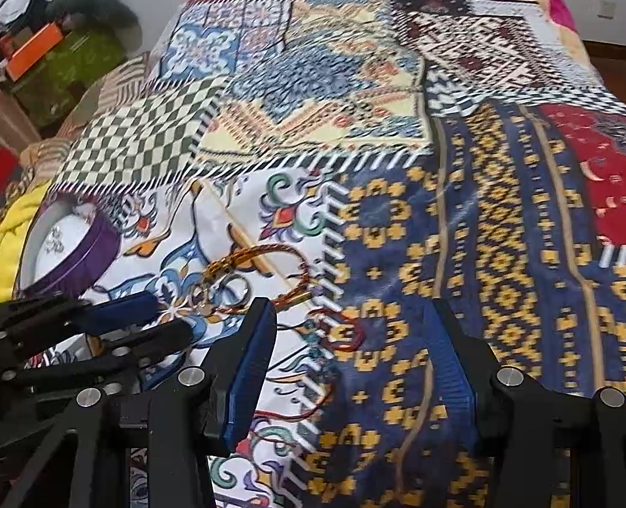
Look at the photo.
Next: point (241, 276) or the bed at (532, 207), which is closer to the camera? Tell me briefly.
The bed at (532, 207), by the look of it.
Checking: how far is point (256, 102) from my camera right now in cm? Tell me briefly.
Somewhere near 27.4 cm.
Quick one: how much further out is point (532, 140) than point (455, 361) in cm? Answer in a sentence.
My estimate is 9.3 cm.
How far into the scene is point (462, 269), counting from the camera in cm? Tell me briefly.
16.6 cm.
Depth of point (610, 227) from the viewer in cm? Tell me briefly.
13.1 cm from the camera.
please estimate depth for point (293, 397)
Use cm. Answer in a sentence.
I'd estimate 17.5 cm.
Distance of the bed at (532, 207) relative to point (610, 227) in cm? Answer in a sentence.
My estimate is 4.4 cm.
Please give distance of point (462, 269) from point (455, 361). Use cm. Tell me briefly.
Roughly 9.2 cm in a straight line.
